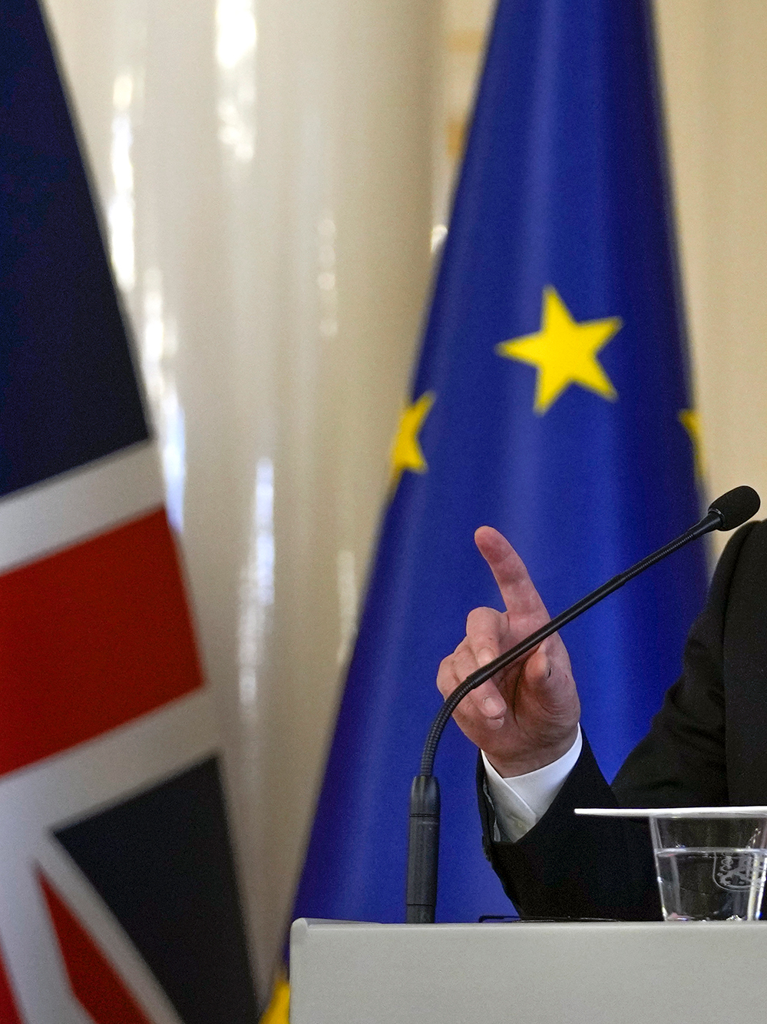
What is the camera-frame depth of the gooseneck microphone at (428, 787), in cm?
549.3
